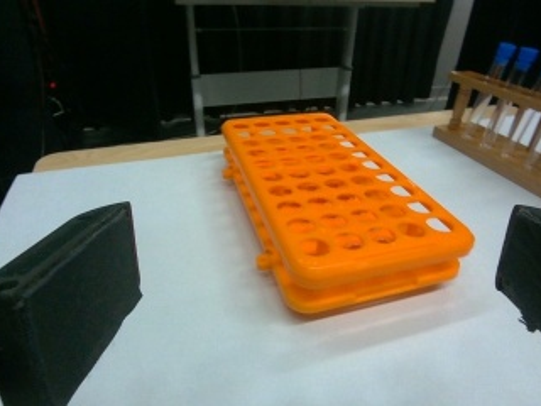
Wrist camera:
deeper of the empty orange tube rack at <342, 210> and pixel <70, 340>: The empty orange tube rack at <342, 210>.
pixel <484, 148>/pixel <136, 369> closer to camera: Pixel <136, 369>.
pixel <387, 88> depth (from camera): 100.1 inches.
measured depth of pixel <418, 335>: 8.8 inches.
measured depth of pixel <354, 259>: 8.3 inches.
